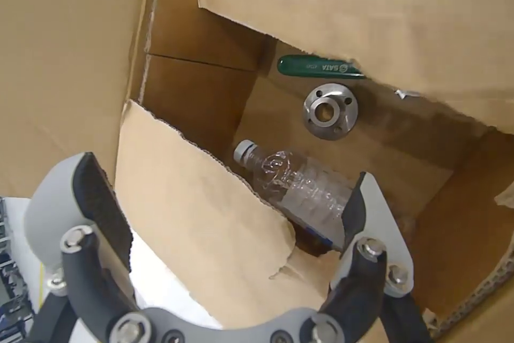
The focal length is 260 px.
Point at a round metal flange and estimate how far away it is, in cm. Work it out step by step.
Pixel: (330, 110)
Edge pixels: (330, 82), (330, 140)
Apparent size = 140 − 82 = 58 px
True size ≈ 6.0 cm
Depth = focal length × true size ÷ apparent size = 260 × 6.0 ÷ 58 = 26.9 cm
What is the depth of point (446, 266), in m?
0.13
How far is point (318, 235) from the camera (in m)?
0.24
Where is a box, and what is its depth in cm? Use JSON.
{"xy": [29, 38], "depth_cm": 16.7}
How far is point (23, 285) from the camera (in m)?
4.02
